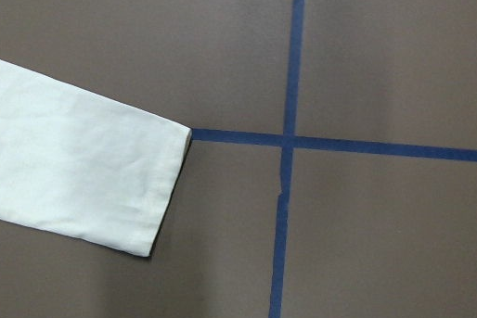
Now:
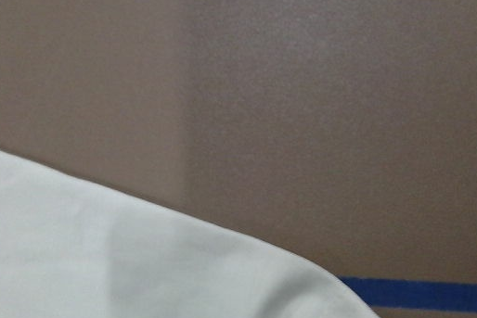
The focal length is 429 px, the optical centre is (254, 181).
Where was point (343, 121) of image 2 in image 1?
[175, 60]
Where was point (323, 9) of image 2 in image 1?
[168, 12]
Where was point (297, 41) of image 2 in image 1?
[157, 25]
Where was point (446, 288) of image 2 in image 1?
[215, 130]
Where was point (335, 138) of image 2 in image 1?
[171, 67]
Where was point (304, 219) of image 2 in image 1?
[158, 101]
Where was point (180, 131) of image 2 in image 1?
[106, 62]
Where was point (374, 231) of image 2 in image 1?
[187, 106]
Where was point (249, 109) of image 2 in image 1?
[136, 54]
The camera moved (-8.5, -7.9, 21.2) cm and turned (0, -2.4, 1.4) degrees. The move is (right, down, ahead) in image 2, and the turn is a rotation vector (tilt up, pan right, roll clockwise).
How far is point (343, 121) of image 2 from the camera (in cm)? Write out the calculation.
In image 1: (175, 60)
Lens distortion: small
Corrected for the turn = (175, 60) rotated by (0, 2.4, -1.4) degrees = (191, 63)
Disparity in x = 191 - 343 = -152 px
Pixels from centre = 191 - 254 = -63 px
Depth = (focal length * move right - pixels from centre * move ahead) / disparity = (429 * (-8.5) - (-63) * 21.2) / (-152) = (-3646.5 - (-1335.6)) / (-152) = -2310.9 / (-152) = 15.2 cm
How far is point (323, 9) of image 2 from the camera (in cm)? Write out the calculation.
In image 1: (168, 12)
Lens distortion: small
Corrected for the turn = (168, 12) rotated by (0, 2.4, -1.4) degrees = (182, 15)
Disparity in x = 182 - 323 = -141 px
Pixels from centre = 182 - 254 = -72 px
Depth = (focal length * move right - pixels from centre * move ahead) / disparity = (429 * (-8.5) - (-72) * 21.2) / (-141) = (-3646.5 - (-1526.4)) / (-141) = -2120.1 / (-141) = 15.0 cm
